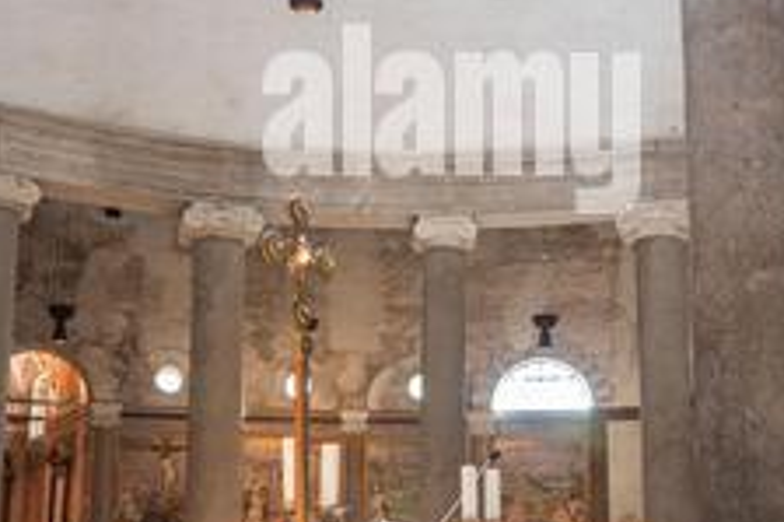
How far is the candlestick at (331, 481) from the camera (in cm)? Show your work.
Opposite edges: (330, 442), (328, 511)
Real span ≈ 22.5 cm
Span in the image = √((330 - 328)² + (511 - 442)²) = 69 px
Focal length ≈ 1440 px
Distance = focal length · real span / span in the image = 1440 · 22.5 / 69 = 469.6 cm
